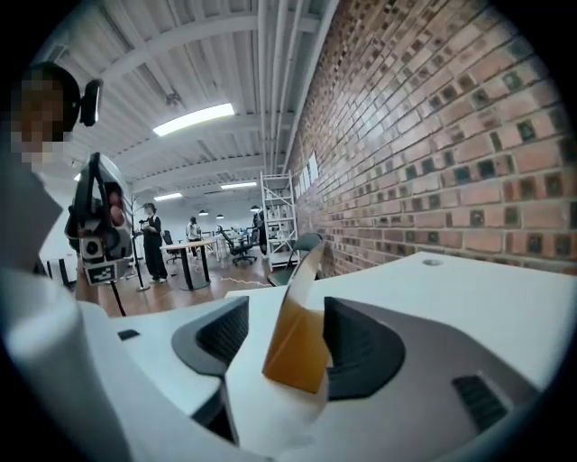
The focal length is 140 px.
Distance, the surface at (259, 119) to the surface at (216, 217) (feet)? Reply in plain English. My estimate is 10.4 feet.
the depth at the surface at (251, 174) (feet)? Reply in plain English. Somewhere near 12.6 feet.
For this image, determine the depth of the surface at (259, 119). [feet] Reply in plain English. Around 6.5 feet.
